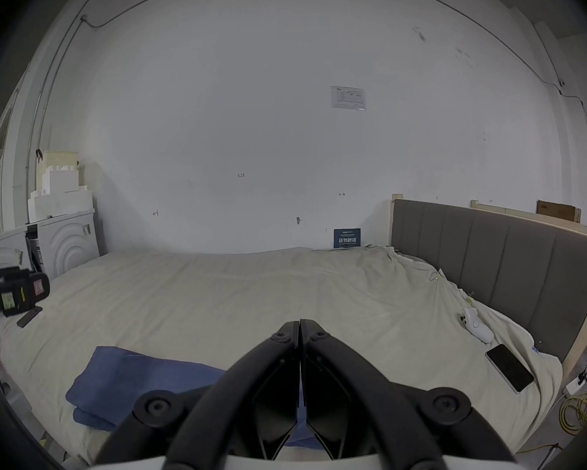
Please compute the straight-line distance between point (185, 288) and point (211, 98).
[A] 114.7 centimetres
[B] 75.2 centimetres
A
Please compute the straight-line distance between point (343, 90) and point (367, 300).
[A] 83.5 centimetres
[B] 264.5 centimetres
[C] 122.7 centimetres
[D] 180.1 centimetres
C
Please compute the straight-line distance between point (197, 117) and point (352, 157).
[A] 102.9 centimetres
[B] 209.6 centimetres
A
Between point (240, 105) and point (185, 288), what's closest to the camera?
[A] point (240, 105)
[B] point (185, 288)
B
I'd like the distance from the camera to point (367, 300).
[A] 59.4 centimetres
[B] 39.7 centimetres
A
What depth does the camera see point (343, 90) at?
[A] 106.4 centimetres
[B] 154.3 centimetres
A
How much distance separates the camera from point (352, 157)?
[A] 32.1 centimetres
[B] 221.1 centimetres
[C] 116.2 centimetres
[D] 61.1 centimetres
C
